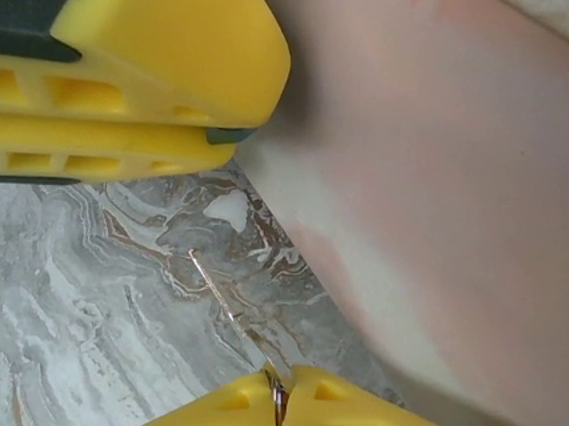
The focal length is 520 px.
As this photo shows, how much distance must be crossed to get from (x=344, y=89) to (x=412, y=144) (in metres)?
0.018

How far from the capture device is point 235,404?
0.266 ft

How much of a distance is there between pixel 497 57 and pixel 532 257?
0.027m

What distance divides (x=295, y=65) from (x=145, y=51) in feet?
0.153

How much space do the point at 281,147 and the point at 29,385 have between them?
147 millimetres

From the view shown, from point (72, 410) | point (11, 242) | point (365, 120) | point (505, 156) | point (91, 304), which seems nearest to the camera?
point (505, 156)

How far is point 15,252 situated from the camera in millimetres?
234

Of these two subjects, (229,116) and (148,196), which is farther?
(148,196)

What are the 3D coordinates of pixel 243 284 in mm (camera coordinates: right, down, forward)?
(-16, 28, 205)

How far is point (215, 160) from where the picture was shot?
105 mm

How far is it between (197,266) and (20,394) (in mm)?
83

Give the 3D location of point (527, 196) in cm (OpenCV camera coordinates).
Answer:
(3.2, -0.2, 6.9)

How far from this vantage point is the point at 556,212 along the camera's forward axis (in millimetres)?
66

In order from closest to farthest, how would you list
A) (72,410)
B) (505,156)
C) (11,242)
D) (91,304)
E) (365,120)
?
(505,156), (365,120), (72,410), (91,304), (11,242)

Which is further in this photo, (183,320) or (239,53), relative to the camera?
(183,320)

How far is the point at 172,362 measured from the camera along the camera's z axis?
0.193 m

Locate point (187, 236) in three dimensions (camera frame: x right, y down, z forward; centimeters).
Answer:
(-4.2, 1.0, 22.2)

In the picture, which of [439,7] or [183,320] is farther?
[183,320]

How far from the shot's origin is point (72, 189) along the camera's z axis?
0.248 m

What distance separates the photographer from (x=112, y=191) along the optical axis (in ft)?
0.797

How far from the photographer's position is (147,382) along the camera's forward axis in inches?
7.50

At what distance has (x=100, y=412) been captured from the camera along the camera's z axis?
187mm
